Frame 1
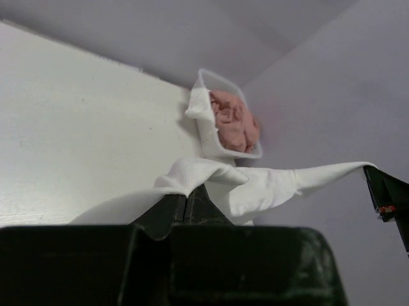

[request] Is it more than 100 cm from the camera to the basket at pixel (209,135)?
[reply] no
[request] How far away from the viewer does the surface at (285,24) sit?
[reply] 82.1 cm
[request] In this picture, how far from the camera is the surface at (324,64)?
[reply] 84.9 cm
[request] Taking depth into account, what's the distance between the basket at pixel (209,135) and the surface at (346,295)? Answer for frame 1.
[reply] 64.3 cm
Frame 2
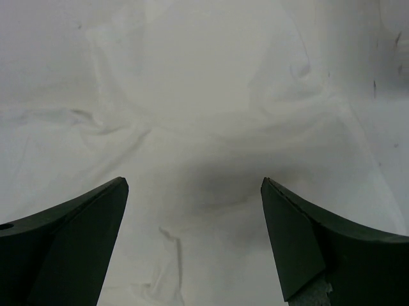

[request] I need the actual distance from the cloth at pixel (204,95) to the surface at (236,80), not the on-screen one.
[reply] 3.2 cm
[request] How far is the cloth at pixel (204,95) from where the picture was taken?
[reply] 23.5 cm
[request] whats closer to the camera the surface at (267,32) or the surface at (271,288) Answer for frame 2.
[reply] the surface at (267,32)
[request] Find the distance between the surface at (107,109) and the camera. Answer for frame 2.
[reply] 24.8 cm
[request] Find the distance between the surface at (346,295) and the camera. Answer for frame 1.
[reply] 74.1 cm
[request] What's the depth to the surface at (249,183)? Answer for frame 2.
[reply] 24.6 cm
